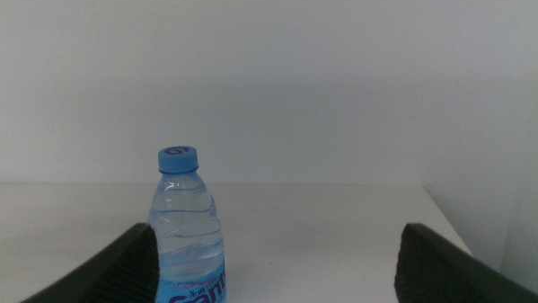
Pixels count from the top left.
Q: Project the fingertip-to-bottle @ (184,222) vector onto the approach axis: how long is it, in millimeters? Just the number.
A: 180
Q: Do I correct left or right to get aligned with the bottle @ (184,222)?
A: left
